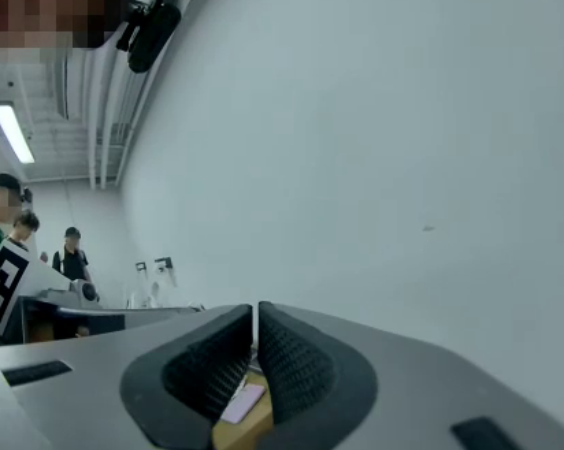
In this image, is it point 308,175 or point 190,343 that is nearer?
point 190,343

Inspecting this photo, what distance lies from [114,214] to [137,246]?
3.885ft

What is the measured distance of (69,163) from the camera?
2.416m

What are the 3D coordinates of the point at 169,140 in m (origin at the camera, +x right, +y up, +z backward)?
(-0.834, 0.626, -1.315)

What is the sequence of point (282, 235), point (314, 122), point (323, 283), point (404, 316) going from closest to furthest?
point (404, 316) < point (314, 122) < point (323, 283) < point (282, 235)

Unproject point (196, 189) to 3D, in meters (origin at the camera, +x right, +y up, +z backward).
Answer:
(-0.494, 0.202, -1.118)

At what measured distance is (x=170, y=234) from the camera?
1538 mm

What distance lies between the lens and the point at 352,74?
465 mm

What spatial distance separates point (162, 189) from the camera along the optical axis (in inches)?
60.44

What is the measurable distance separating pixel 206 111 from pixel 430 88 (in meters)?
0.983

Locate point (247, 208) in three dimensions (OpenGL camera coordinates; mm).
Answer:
(-143, 67, -840)

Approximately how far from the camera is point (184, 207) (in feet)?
4.173

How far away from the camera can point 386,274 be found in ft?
1.694

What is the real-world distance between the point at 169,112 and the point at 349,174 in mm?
1441

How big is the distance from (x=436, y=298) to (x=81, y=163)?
4.639 m

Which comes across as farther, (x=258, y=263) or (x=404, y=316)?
(x=258, y=263)

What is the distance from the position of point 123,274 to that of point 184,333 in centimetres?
398.3

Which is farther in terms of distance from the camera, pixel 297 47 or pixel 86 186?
pixel 86 186

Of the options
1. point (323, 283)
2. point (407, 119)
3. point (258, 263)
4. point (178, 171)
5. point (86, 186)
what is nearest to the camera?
point (407, 119)

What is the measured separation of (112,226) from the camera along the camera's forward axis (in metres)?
3.011

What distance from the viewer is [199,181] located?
3.558 feet

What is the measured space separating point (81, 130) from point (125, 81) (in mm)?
1554

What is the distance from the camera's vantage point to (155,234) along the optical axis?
1833 millimetres
